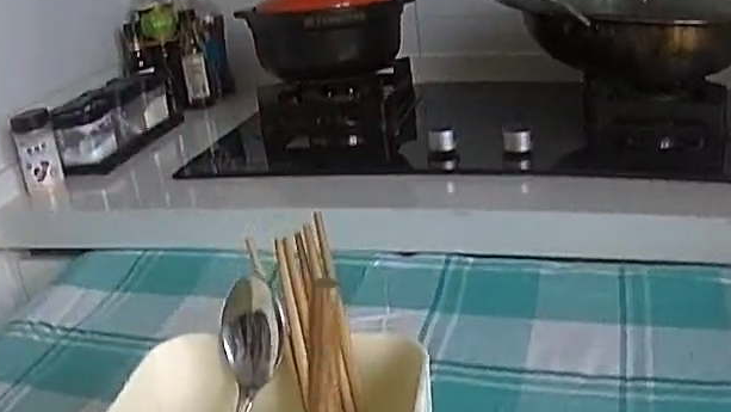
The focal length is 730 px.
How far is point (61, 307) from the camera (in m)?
0.762
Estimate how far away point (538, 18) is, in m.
0.806
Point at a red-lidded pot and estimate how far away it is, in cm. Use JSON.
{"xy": [333, 26], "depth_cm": 88.6}
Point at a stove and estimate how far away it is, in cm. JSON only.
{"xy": [386, 123], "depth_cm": 92.8}
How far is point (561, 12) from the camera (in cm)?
69.8
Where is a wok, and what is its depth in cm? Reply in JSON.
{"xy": [644, 32], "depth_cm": 71.0}
